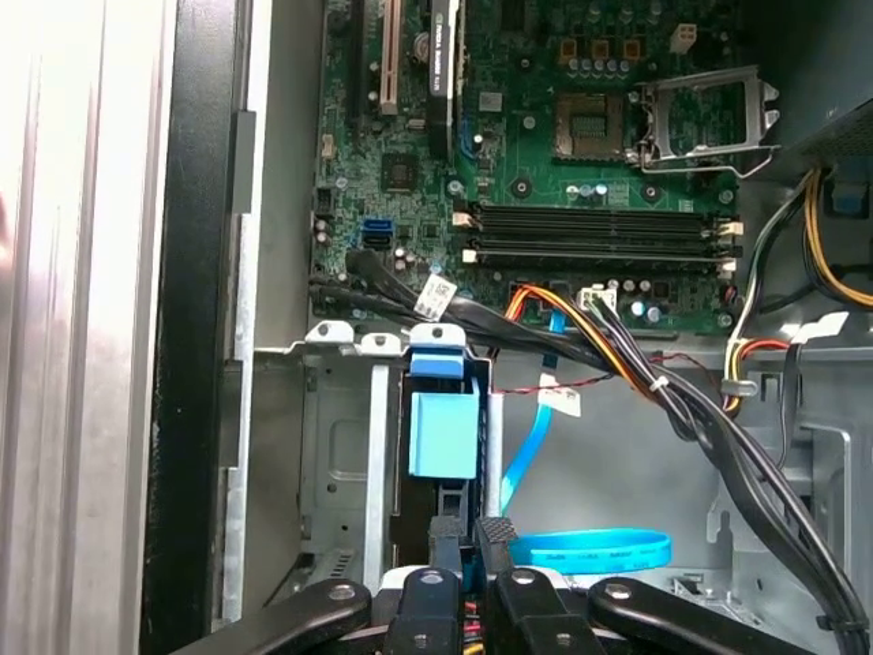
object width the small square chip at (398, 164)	2.2 cm.
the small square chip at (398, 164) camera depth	31.7 cm.
